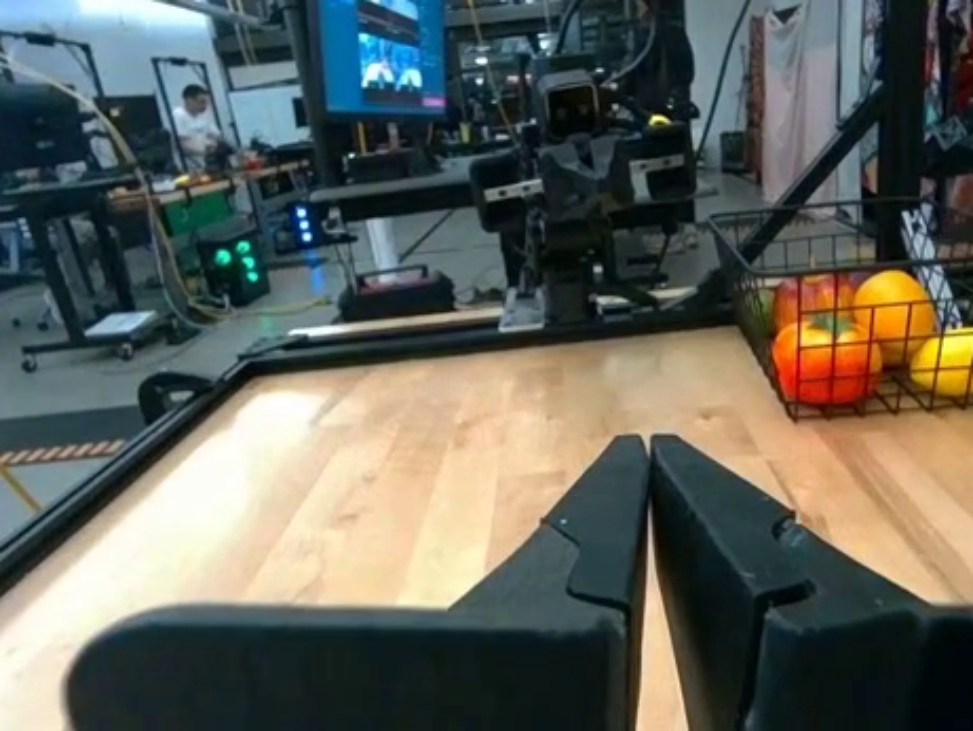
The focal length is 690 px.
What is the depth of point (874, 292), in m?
0.55
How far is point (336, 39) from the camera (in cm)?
117.0
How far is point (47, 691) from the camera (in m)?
0.34
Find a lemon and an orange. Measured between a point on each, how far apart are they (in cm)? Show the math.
Lemon: at (959, 358), depth ≈ 51.8 cm
Orange: at (893, 307), depth ≈ 53.6 cm
Difference across the image ≈ 5.8 cm
Depth difference = 53.6 − 51.8 = 1.8 cm
Straight-line distance = √(difference across the image² + depth difference²) = √(5.8² + 1.8²) = 6.1 cm
